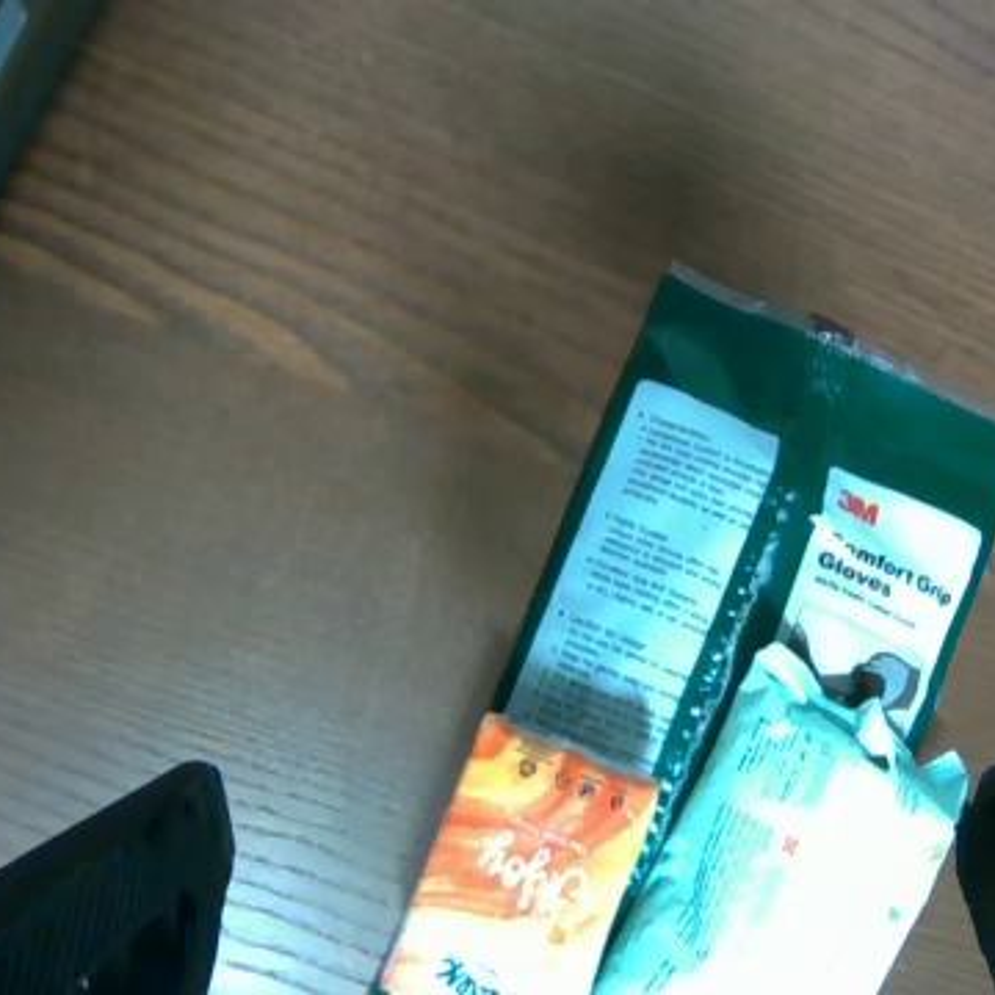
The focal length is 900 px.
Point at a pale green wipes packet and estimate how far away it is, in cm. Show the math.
Location: (778, 910)
Edge pixels: (680, 814), (908, 927)
Size in the image = √((908 − 680)² + (927 − 814)²) = 254 px
Actual size ≈ 7.2 cm
Depth = focal length × actual size ÷ size in the image = 900 × 7.2 ÷ 254 = 25.5 cm
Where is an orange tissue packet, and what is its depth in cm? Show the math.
Location: (523, 880)
Edge pixels: (431, 849), (611, 920)
Size in the image = √((611 − 431)² + (920 − 849)²) = 193 px
Actual size ≈ 5.0 cm
Depth = focal length × actual size ÷ size in the image = 900 × 5.0 ÷ 193 = 23.3 cm
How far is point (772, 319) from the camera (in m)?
0.31
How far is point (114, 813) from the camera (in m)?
0.08
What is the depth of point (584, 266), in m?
0.30
